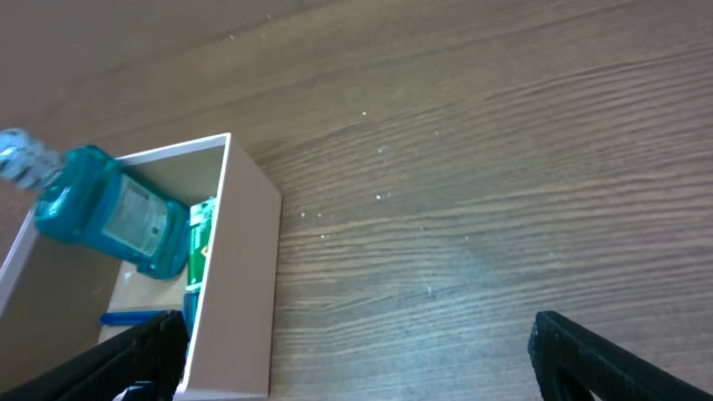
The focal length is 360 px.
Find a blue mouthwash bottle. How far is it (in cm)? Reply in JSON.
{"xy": [103, 209], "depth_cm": 28.0}
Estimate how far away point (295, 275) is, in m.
0.325
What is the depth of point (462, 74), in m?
0.393
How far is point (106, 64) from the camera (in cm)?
59.5
